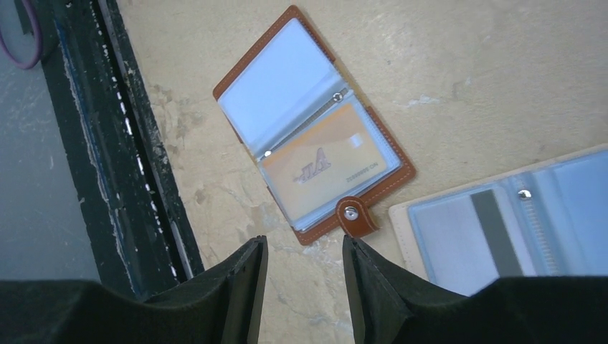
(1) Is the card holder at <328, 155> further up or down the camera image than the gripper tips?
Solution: Up
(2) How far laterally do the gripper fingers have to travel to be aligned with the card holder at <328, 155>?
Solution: 0.6 inches right
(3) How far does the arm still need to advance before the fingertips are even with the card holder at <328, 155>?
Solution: Approximately 3.4 inches
